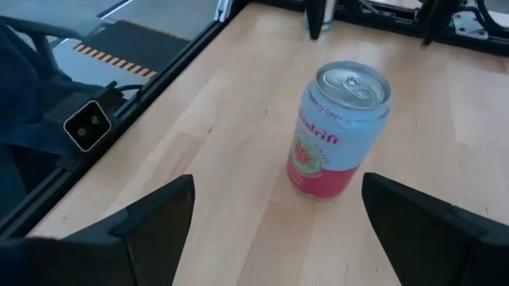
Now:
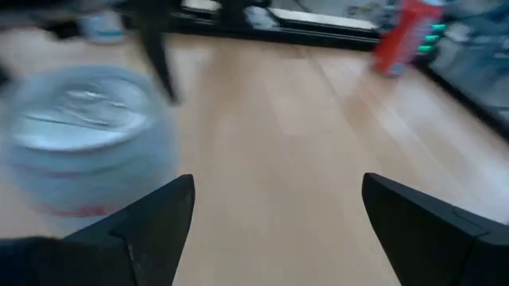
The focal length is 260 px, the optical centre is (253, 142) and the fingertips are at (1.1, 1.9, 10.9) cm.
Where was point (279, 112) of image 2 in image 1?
[457, 119]
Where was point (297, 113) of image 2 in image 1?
[478, 125]
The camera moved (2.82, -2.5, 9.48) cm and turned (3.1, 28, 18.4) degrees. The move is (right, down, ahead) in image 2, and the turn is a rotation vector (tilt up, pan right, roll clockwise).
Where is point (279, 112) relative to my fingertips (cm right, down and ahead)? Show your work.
Same point in image 1: (457, 119)
Lens distortion: small, but the parallax is too slight for a reliable depth
Depth ≈ 32.7 cm
Right of the camera = (x - centre x) × depth / focal length = (279 - 253) × 32.7 / 260 = 3.3 cm
Down from the camera = (y - centre y) × depth / focal length = (112 - 142) × 32.7 / 260 = -3.8 cm
From the fingertips = (right, down, depth) - fingertips = (3.3, -3.8, 32.7) - (1.1, 1.9, 10.9) = (2.2, -5.7, 21.8) cm
Between the fingers? no
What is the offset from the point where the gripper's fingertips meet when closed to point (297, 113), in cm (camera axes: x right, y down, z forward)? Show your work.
Same point in image 1: (478, 125)
Lens distortion: small
Without the rotation = (478, 125) rotated by (-3.1, -28, -18.4) degrees = (303, 104)
Shift in y = 104 - 113 = -9 px, too small to triangulate
Depth ≈ 33.2 cm
Right of the camera = (x - centre x) × depth / focal length = (297 - 253) × 33.2 / 260 = 5.6 cm
Down from the camera = (y - centre y) × depth / focal length = (113 - 142) × 33.2 / 260 = -3.7 cm
From the fingertips = (right, down, depth) - fingertips = (5.6, -3.7, 33.2) - (1.1, 1.9, 10.9) = (4.5, -5.6, 22.3) cm
Between the fingers? no
